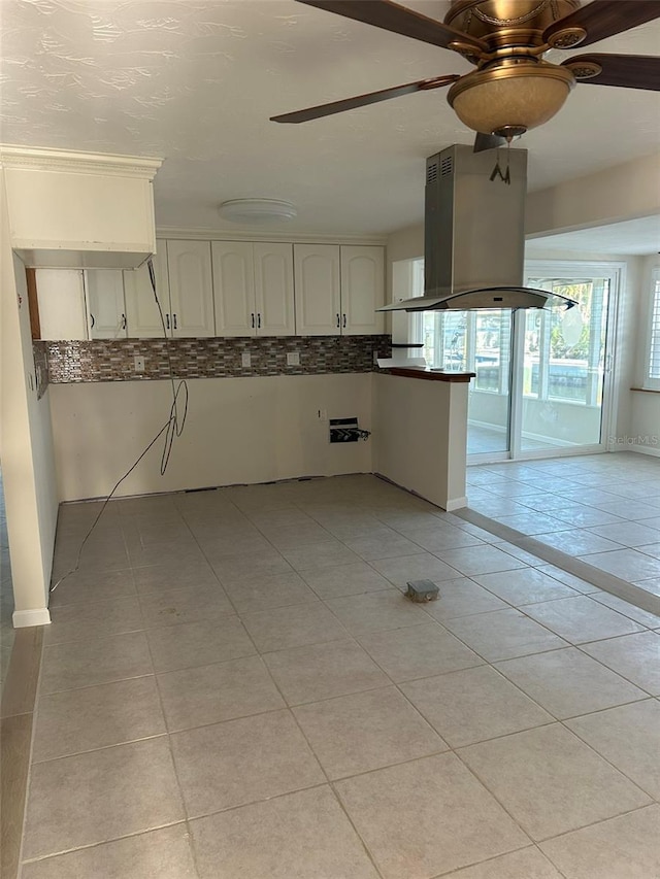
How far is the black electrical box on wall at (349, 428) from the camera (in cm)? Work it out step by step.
Opposite edges: (329, 435), (369, 432)
Physical size ≈ 38.5 cm
Apparent size = √((369 - 329)² + (435 - 432)²) = 40 px
Focal length ≈ 610 px
Depth = focal length · physical size / apparent size = 610 · 38.5 / 40 = 587.1 cm
